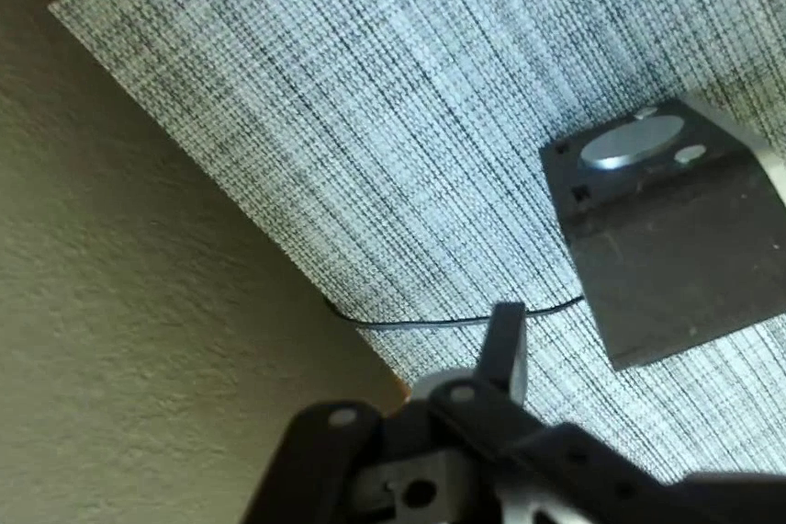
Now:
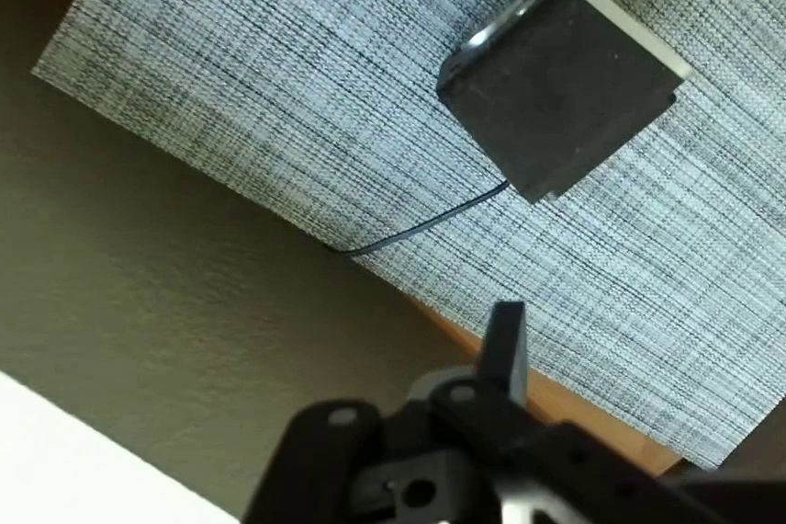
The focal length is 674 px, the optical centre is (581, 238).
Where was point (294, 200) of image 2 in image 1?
[310, 243]
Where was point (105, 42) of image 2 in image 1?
[154, 2]
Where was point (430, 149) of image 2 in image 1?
[486, 233]
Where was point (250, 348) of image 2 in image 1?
[195, 390]
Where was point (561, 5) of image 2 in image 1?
[740, 175]
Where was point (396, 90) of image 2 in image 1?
[473, 161]
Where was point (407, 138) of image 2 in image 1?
[465, 214]
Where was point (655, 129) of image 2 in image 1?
hidden
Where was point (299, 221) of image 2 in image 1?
[308, 267]
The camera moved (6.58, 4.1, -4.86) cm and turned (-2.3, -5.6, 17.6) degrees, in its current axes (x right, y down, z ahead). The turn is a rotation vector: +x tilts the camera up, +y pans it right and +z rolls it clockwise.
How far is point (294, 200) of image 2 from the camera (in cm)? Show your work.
Match in image 1: (310, 243)
Lens distortion: small
With the camera's turn undone = (310, 243) rotated by (2.3, 5.6, -17.6) degrees = (393, 286)
Shift in x = 393 − 294 = 99 px
Pixels from centre = 393 − 581 = -188 px
Depth = (focal length × move right − pixels from centre × move ahead) ÷ shift = (674 × 6.58 − (-188) × (-4.86)) ÷ 99 = (4434.92 − 913.68) ÷ 99 = 3521.24 ÷ 99 = 35.6 cm
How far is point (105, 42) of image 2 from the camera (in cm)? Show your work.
Match in image 1: (154, 2)
Lens distortion: small
With the camera's turn undone = (154, 2) rotated by (2.3, 5.6, -17.6) degrees = (185, 111)
Shift in x = 185 − 105 = 80 px
Pixels from centre = 185 − 581 = -396 px
Depth = (focal length × move right − pixels from centre × move ahead) ÷ shift = (674 × 6.58 − (-396) × (-4.86)) ÷ 80 = (4434.92 − 1924.56) ÷ 80 = 2510.36 ÷ 80 = 31.4 cm
